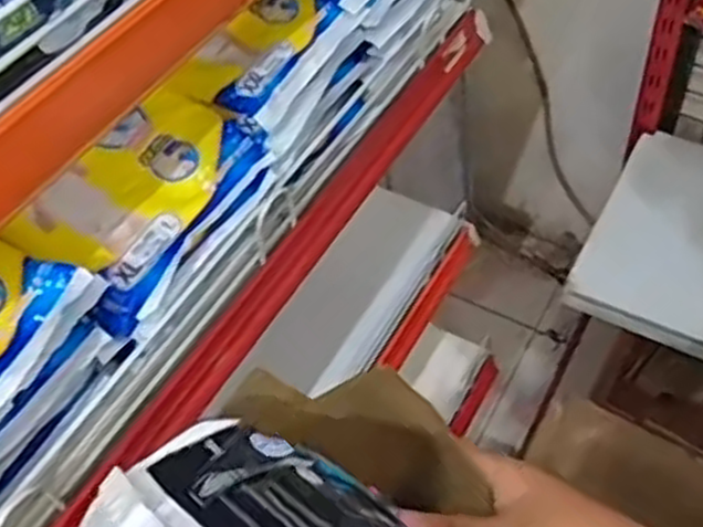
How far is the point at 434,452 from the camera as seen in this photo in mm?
386

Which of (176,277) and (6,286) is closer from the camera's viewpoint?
(6,286)

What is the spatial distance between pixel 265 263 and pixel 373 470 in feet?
0.794

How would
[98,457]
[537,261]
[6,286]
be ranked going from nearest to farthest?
[6,286] → [98,457] → [537,261]

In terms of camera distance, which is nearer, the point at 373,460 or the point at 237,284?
the point at 373,460

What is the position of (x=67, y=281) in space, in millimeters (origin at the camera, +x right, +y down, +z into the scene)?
(-146, 9, 467)

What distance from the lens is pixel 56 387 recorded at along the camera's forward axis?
490 millimetres

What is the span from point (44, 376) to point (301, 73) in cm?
25.6

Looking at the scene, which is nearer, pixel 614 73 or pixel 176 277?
pixel 176 277

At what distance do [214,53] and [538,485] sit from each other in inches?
14.32

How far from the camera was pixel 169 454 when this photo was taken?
1.131 feet

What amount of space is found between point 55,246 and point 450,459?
267 mm

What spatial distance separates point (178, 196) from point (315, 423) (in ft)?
0.657

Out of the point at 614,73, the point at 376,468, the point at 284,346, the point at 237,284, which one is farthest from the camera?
the point at 614,73

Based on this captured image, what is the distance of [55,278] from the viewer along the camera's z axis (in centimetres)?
46.6

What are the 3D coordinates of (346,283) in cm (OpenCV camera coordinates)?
(-0.4, 2.8, 123.0)

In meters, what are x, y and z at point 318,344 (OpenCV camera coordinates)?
(-0.044, 0.116, 1.247)

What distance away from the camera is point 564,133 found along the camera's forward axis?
1.509 metres

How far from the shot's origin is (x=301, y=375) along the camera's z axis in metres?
1.250

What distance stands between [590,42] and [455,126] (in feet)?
0.937

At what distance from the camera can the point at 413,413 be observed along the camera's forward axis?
387 mm

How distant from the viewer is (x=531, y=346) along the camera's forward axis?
1655 millimetres

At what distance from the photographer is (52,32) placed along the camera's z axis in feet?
1.353
